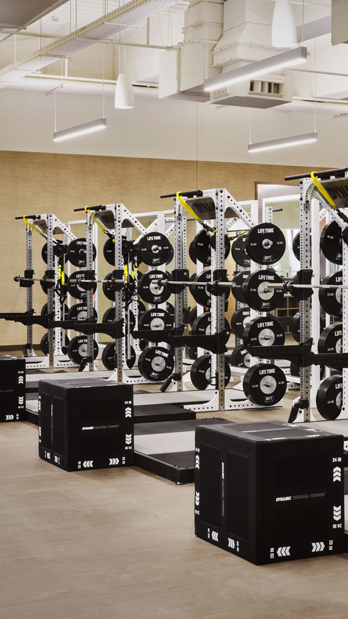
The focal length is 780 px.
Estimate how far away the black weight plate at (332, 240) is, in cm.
675.8
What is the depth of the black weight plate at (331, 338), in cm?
717.6
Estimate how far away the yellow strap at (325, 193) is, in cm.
647.3
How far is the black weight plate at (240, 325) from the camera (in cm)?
959.4
